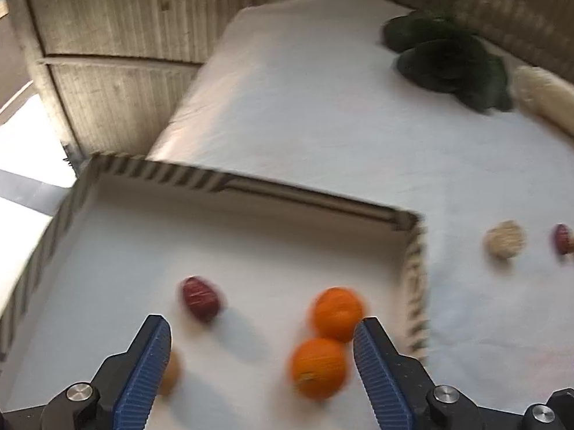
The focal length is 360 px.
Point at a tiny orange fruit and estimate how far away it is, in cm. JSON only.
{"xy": [318, 363], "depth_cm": 16.2}
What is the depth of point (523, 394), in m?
0.18
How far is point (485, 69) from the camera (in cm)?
30.9
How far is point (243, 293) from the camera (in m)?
0.21
